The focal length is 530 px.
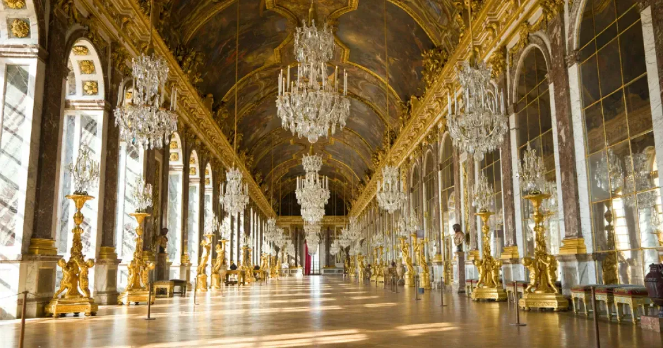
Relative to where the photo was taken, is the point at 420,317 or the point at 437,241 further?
the point at 437,241

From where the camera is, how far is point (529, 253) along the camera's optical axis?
433 inches

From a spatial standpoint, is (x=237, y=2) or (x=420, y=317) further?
(x=237, y=2)

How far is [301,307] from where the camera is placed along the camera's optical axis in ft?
33.1

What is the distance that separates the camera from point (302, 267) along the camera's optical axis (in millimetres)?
57500

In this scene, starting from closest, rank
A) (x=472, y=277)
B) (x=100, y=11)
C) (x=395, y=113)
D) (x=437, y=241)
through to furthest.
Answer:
(x=100, y=11) < (x=472, y=277) < (x=437, y=241) < (x=395, y=113)

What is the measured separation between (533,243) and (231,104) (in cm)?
1678

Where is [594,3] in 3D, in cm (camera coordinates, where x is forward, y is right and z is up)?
(866, 433, 282)

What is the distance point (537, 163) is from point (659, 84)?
2826mm

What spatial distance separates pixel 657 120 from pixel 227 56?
52.0ft

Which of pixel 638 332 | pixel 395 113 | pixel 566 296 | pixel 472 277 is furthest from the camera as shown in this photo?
pixel 395 113

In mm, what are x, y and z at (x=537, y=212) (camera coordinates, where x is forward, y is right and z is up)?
(8914, 3494, -652)

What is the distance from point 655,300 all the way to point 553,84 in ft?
16.0

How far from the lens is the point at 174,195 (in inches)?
712

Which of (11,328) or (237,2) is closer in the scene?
(11,328)

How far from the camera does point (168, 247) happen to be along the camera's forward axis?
58.1 feet

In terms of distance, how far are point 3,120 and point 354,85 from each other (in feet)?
60.4

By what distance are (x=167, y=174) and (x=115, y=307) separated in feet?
20.7

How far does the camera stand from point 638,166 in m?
7.46

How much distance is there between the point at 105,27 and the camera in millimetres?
11094

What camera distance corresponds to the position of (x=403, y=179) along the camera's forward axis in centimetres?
2545

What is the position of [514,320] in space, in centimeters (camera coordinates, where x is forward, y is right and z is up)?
(747, 261, -208)

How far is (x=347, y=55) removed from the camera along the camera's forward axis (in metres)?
22.1
